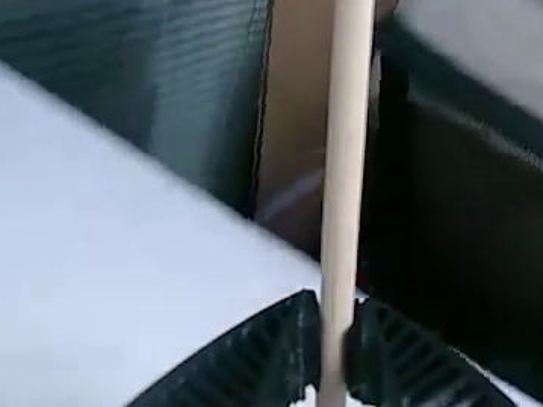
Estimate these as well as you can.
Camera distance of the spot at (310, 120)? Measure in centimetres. 136 cm
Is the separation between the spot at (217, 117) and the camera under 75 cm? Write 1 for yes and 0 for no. 0
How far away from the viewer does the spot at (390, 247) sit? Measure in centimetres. 79 cm
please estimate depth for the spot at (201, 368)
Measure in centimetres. 11 cm
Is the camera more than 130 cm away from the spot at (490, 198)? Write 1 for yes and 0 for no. 0
